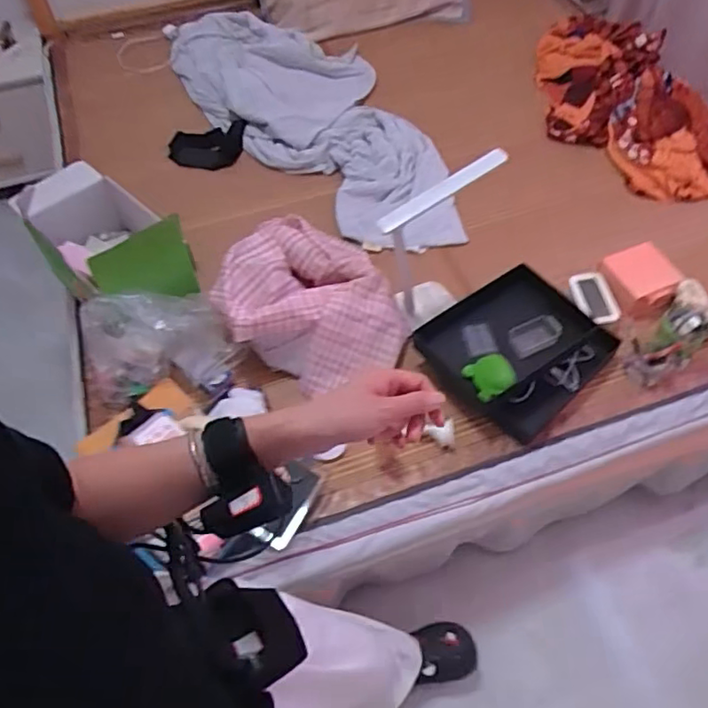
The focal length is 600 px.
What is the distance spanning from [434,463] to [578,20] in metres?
1.42

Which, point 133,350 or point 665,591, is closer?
point 133,350

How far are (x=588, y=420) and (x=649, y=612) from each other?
2.234 ft

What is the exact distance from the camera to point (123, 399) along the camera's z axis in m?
1.21

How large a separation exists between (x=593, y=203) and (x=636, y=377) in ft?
1.58

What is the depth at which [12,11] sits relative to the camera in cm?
215.5

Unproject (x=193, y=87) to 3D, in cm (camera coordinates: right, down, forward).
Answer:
(-51.6, -85.9, 194.3)

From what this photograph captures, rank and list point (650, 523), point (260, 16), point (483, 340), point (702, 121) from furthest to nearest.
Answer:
point (260, 16) → point (650, 523) → point (702, 121) → point (483, 340)

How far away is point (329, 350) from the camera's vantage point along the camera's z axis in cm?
122.6

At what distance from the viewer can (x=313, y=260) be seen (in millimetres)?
1287

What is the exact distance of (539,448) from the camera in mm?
1150

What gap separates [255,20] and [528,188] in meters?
1.06

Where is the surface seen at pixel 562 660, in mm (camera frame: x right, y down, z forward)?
(475, 696, 1369)

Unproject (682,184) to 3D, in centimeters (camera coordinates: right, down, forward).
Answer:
(79.9, -41.3, 146.5)

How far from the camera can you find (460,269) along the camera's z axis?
150.0 centimetres

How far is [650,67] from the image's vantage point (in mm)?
1550

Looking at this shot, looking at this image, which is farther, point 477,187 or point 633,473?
point 477,187

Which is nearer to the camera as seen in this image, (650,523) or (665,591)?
(665,591)

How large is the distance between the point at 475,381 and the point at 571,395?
0.21 m

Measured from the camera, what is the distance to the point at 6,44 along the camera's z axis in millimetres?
2166

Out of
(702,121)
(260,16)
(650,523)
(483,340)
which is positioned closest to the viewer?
(483,340)

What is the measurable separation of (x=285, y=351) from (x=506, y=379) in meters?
0.45

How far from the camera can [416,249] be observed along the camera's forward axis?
57.41 inches
